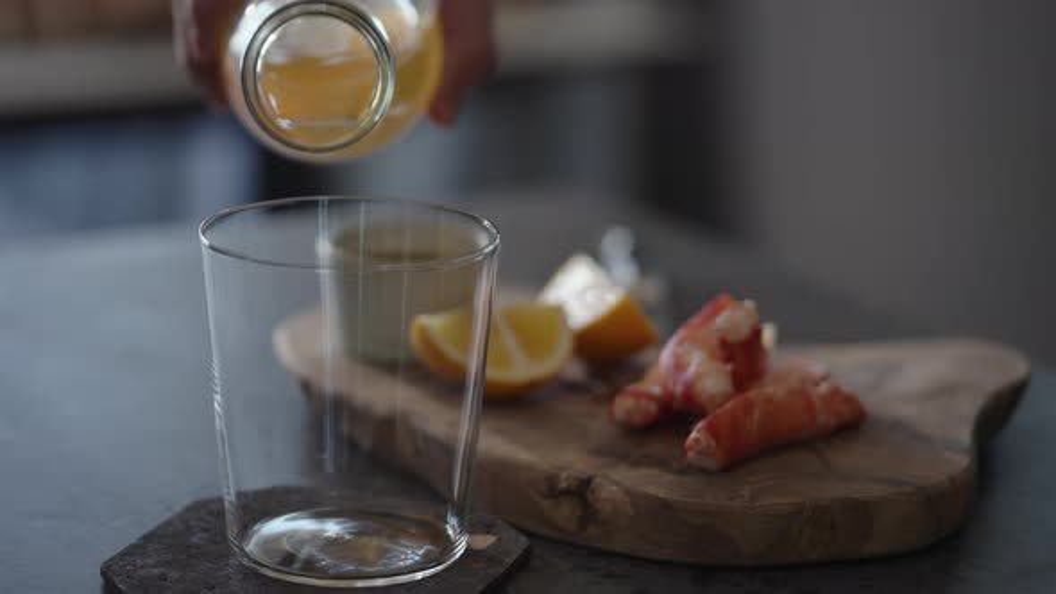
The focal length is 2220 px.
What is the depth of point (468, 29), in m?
0.81
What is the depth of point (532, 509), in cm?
73.0
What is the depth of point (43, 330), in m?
0.94
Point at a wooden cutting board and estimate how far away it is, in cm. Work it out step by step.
Position in the image: (689, 501)
Opposite edges: (308, 394), (974, 464)
Span in the image = √((974 - 308)² + (464 - 394)²) = 670 px
Real span ≈ 22.2 cm
Distance = focal length × real span / span in the image = 2220 × 22.2 / 670 = 73.6 cm
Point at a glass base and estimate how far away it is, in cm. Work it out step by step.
Position in the image: (349, 548)
Opposite edges: (237, 548), (464, 548)
Span in the image = 464 - 237 = 227 px
Real span ≈ 7.1 cm
Distance = focal length × real span / span in the image = 2220 × 7.1 / 227 = 69.4 cm
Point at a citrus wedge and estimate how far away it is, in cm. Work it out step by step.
Position in the image: (507, 349)
Opposite edges: (410, 344), (571, 347)
Span in the image = √((571 - 410)² + (347 - 344)²) = 161 px
Real span ≈ 5.8 cm
Distance = focal length × real span / span in the image = 2220 × 5.8 / 161 = 80.0 cm
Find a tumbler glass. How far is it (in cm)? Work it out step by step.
Position in the image: (344, 383)
Opposite edges: (344, 197), (348, 584)
Span in the image = √((348 - 344)² + (584 - 197)²) = 387 px
Real span ≈ 12.3 cm
Distance = focal length × real span / span in the image = 2220 × 12.3 / 387 = 70.6 cm
